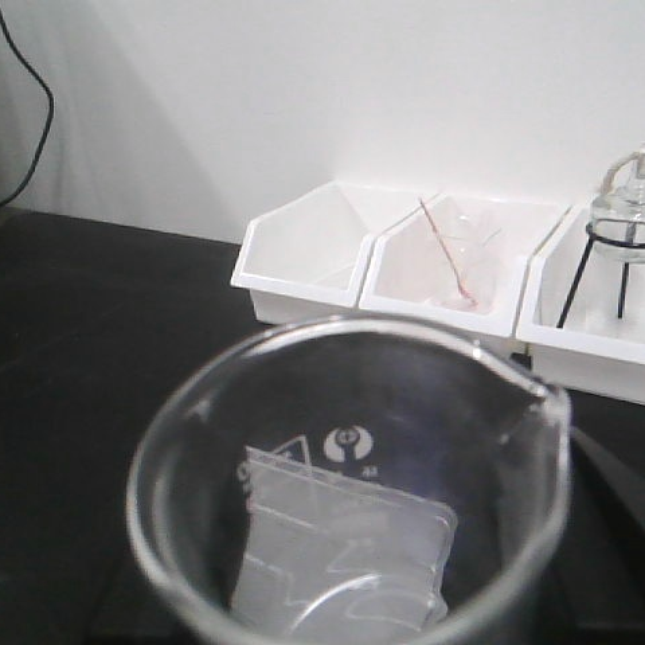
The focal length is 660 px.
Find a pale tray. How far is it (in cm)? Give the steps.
Position in the image: (346, 551)
Edges: (249, 541), (444, 563)
Span in pixels = √((444 − 249)² + (563 − 541)²) = 196 px
Actual span ≈ 3.4 cm
Depth = focal length × actual span / span in pixels = 660 × 3.4 / 196 = 11.4 cm
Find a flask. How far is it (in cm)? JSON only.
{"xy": [633, 207], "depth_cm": 59.7}
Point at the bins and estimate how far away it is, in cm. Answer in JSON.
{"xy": [479, 288], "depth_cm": 74.7}
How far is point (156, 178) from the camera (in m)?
1.03
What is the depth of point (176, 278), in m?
0.88
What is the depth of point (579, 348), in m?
0.56
